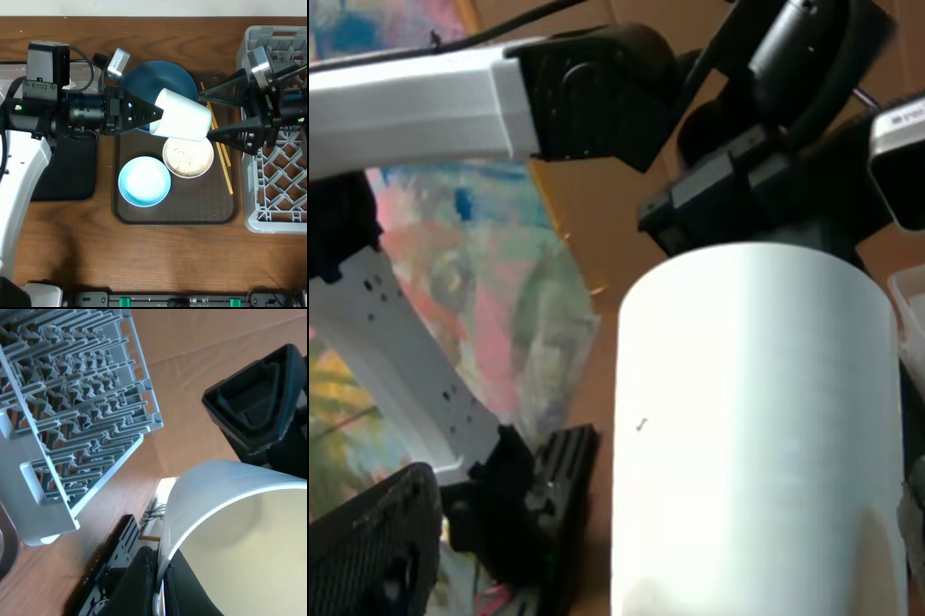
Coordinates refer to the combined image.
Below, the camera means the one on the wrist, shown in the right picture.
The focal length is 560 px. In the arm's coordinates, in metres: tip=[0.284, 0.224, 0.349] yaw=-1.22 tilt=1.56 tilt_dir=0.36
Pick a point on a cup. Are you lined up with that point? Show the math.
Cup: pixel (761, 394)
Spot straight below the gripper: (694, 582)
Gap right in the image ≈ 0.021 m
Gap up in the image ≈ 0.023 m
Image right, in the arm's axes = (cos(yaw), sin(yaw)) = (cos(-1.22), sin(-1.22)) = (0.344, -0.939)
Image up, in the arm's axes = (-sin(yaw), cos(yaw)) = (0.939, 0.344)
Move = gap right × image right + gap up × image up = 0.021 × (0.344, -0.939) + 0.023 × (0.939, 0.344) = (0.029, -0.012) m
Goal = tip + move = (0.284, 0.224) + (0.029, -0.012) = (0.313, 0.212) m
Distance to move = √(0.029² + (-0.012)²) = 0.031 m
Lined up (within 0.02 m)? 0.031 ≥ 0.02, so no
